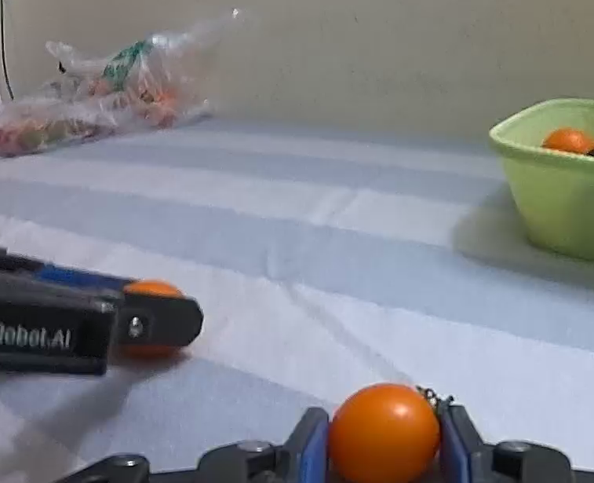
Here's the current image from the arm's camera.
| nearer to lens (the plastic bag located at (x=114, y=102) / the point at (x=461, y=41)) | point at (x=461, y=41) |
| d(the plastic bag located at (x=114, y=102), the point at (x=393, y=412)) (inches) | 22.3 |
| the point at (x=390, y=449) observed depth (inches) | 5.1 |
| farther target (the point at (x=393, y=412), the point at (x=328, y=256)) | point at (x=328, y=256) |
